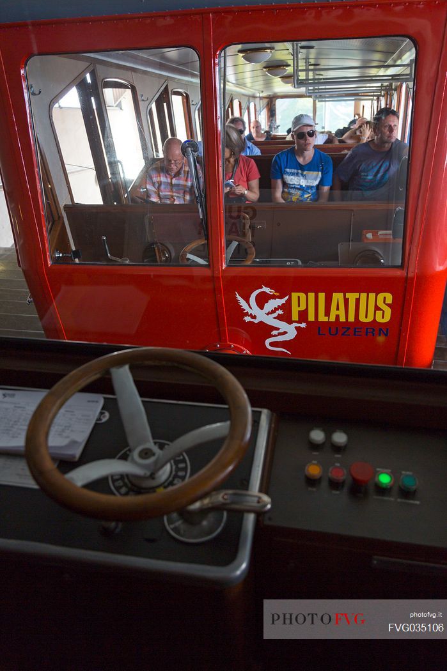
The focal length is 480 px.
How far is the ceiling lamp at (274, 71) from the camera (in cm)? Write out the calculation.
Endpoints: (263, 69), (289, 67)
True span ≈ 12.3 cm
Span in the image = √((289 - 263)² + (69 - 67)²) = 26 px
Distance = focal length × true span / span in the image = 480 × 12.3 / 26 = 227.1 cm
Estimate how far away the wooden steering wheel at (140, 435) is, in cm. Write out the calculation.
Endpoints: (25, 436), (250, 436)
True span ≈ 35.1 cm
Span in the image = 250 - 25 = 225 px
Distance = focal length × true span / span in the image = 480 × 35.1 / 225 = 74.9 cm
